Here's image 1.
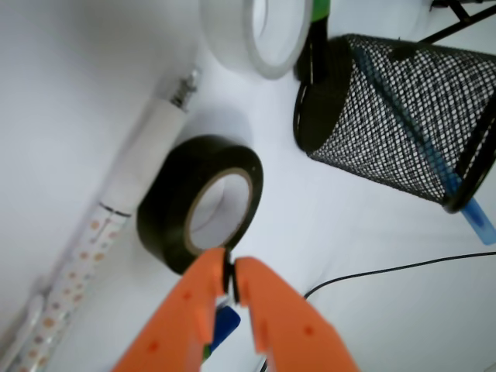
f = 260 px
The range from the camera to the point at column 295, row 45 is 4.3 inches.
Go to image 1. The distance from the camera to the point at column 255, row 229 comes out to 7.6 inches.
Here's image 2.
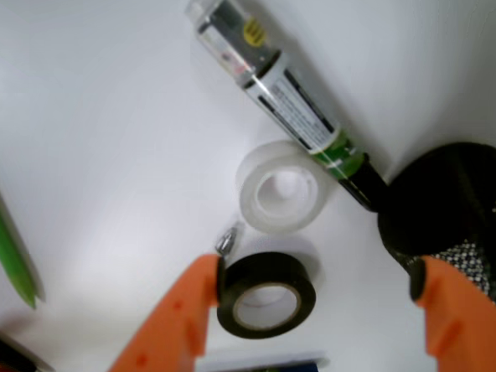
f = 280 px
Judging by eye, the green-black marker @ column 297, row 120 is 4.7 inches from the camera.
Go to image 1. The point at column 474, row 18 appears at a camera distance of 11.0 inches.
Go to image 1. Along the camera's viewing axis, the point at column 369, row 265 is 27.2 inches out.
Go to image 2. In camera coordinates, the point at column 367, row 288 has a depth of 8.2 inches.
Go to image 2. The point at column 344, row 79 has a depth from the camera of 5.4 inches.
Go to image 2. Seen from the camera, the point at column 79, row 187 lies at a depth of 5.6 inches.
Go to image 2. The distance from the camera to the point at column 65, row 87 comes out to 4.8 inches.
